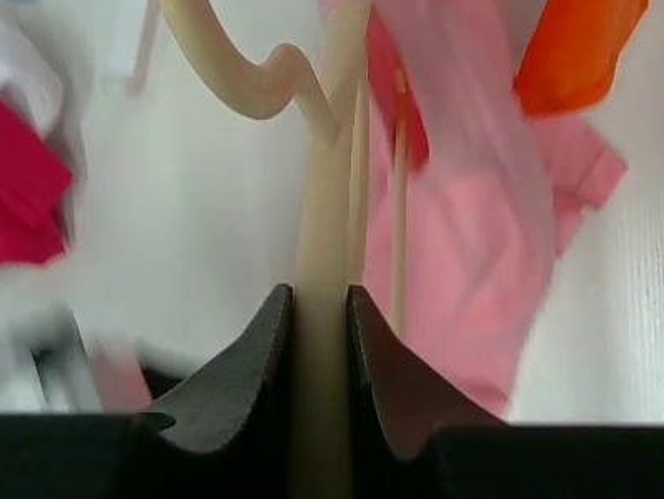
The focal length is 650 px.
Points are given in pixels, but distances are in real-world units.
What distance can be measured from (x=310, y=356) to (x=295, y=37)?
45.0 cm

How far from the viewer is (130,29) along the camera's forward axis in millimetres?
560

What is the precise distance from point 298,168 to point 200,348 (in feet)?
0.589

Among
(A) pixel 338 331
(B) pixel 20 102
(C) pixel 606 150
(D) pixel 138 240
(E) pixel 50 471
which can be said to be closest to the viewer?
(E) pixel 50 471

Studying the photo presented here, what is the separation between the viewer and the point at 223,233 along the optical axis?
560 millimetres

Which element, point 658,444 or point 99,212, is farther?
point 99,212

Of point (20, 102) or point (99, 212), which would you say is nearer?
point (20, 102)

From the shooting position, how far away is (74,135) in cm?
60.5

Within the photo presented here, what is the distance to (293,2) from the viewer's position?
529 mm

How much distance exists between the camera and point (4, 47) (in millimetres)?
520

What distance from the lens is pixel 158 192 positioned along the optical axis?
57.8 cm

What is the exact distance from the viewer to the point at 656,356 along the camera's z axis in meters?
0.457

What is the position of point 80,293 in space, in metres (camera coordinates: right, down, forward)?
(-0.235, 0.041, 0.611)

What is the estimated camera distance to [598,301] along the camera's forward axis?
0.468m

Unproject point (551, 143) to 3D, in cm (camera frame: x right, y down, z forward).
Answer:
(15.6, -7.5, 45.7)

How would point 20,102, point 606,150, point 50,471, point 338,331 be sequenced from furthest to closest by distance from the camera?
point 20,102, point 606,150, point 338,331, point 50,471

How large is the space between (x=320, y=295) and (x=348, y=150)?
0.036m

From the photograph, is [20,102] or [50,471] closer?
[50,471]

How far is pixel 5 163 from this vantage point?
53.7cm

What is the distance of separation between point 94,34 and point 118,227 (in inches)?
7.18

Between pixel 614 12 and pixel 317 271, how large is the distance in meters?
0.292

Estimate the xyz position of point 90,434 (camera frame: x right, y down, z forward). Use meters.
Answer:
(-0.013, 0.010, 0.035)

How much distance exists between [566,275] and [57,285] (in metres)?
0.455
